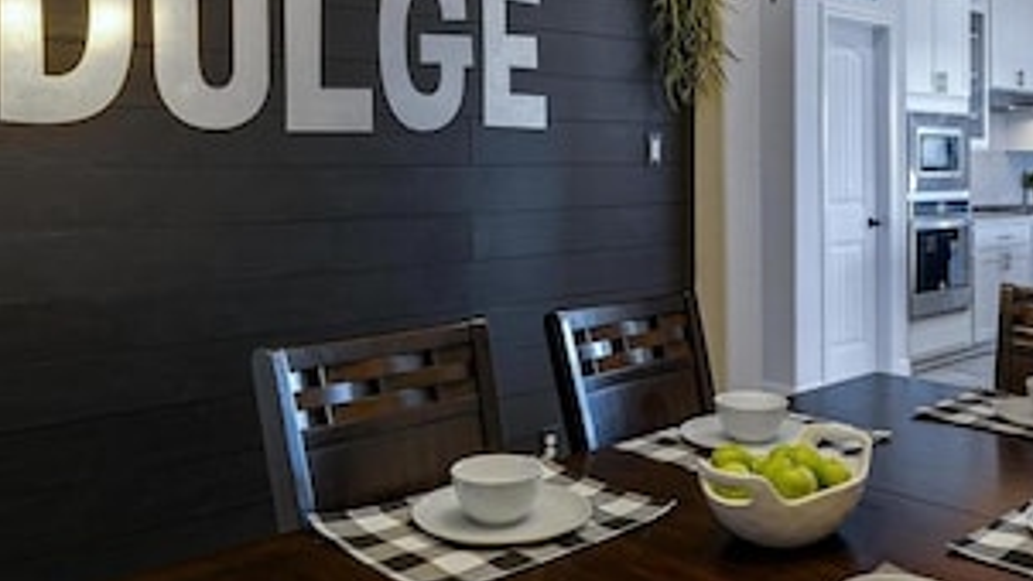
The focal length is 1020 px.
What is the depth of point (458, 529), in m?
1.479
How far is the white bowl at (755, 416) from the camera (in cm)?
180.1
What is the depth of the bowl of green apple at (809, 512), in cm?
135.7
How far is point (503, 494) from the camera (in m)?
1.443
